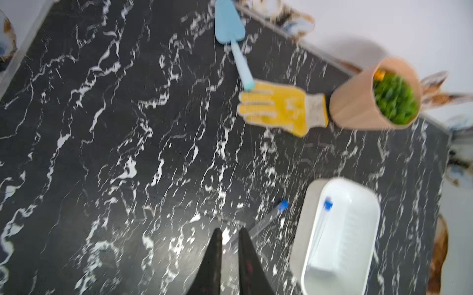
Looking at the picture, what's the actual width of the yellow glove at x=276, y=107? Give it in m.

Maybe 0.106 meters.

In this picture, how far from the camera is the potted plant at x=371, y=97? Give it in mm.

314 millimeters or so.

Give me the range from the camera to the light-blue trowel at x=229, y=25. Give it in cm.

Roughly 37.0 centimeters from the viewpoint.

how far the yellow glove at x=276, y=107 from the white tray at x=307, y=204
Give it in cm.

Just about 22.3 centimeters.

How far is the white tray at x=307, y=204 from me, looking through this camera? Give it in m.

Estimated at 0.383 meters.

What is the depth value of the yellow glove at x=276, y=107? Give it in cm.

It's roughly 38.7 centimeters from the lens.

